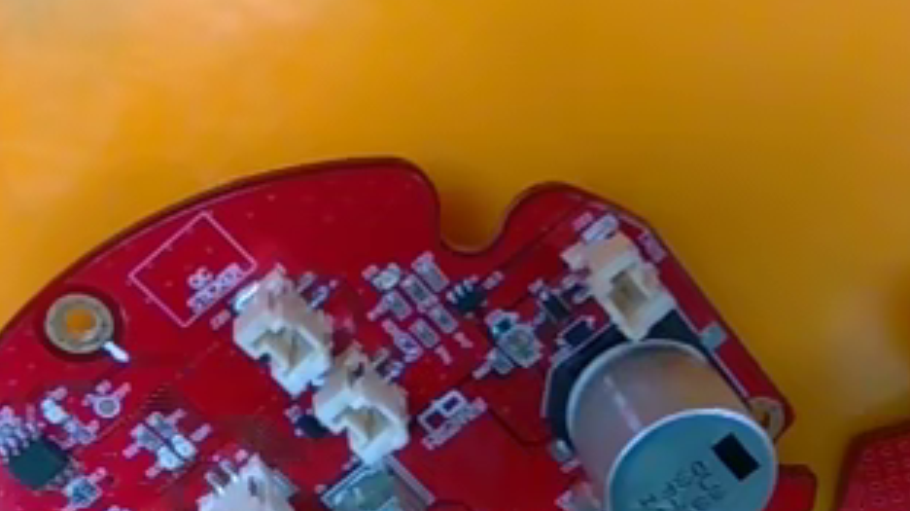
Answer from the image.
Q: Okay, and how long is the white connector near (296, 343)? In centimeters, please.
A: Around 1.1 cm, longest side.
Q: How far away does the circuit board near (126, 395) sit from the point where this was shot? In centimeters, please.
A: About 11.5 cm from the camera.
